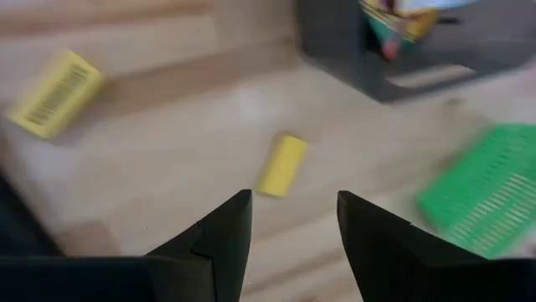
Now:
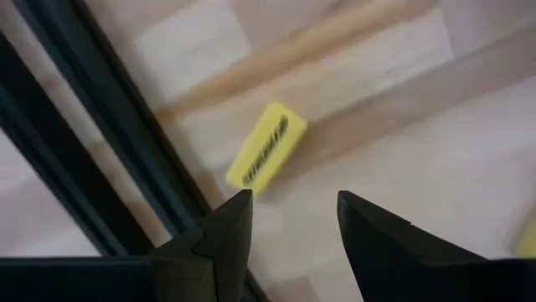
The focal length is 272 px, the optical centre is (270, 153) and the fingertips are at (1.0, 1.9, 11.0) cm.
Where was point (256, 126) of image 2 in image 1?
[46, 71]
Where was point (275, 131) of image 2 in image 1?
[70, 78]
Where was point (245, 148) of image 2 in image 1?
[31, 89]
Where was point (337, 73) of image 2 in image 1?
[131, 40]
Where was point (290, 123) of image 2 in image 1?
[87, 74]
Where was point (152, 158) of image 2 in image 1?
out of view
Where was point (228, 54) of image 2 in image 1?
out of view
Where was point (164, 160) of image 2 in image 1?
out of view
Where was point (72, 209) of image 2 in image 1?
out of view
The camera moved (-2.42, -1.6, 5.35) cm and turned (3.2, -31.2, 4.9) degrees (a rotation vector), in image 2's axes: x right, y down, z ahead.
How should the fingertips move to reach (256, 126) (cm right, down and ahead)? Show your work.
Match in image 1: (46, 71)
Lens distortion: small, but the parallax is too slight for a reliable depth
Depth by eye ≈ 14.7 cm
Right of the camera = (x - centre x) · depth / focal length = (256 - 270) · 14.7 / 272 = -0.8 cm
Down from the camera = (y - centre y) · depth / focal length = (126 - 153) · 14.7 / 272 = -1.5 cm
Offset = (right, down, depth) - fingertips = (-0.8, -1.5, 14.7) - (1.0, 1.9, 11.0) = (-1.8, -3.4, 3.7) cm
Would the fingertips close on that exact spot? no
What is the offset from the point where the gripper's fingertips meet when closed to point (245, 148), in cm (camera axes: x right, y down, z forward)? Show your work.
Match in image 1: (31, 89)
Lens distortion: small, but the parallax is too slight for a reliable depth
Depth by eye ≈ 15.1 cm
Right of the camera = (x - centre x) · depth / focal length = (245 - 270) · 15.1 / 272 = -1.4 cm
Down from the camera = (y - centre y) · depth / focal length = (148 - 153) · 15.1 / 272 = -0.3 cm
Offset = (right, down, depth) - fingertips = (-1.4, -0.3, 15.1) - (1.0, 1.9, 11.0) = (-2.4, -2.2, 4.1) cm
Would the fingertips close on that exact spot? no
